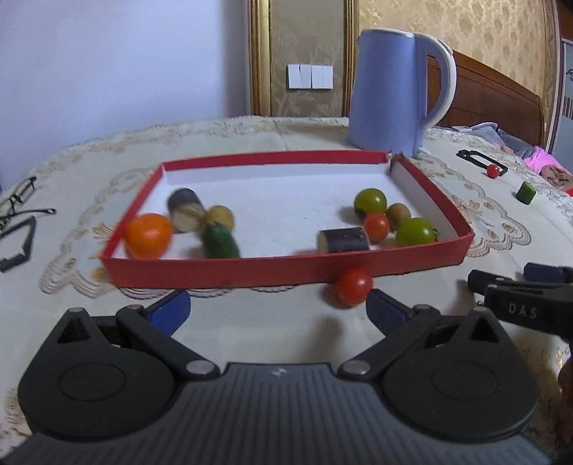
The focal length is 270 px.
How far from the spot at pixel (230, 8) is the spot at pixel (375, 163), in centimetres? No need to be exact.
83 centimetres
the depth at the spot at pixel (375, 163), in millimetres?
341 millimetres
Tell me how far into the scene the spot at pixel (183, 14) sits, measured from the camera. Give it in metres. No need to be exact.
0.67 metres
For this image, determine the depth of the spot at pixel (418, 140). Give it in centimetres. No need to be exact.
42 centimetres
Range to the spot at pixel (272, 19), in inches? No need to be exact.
27 inches
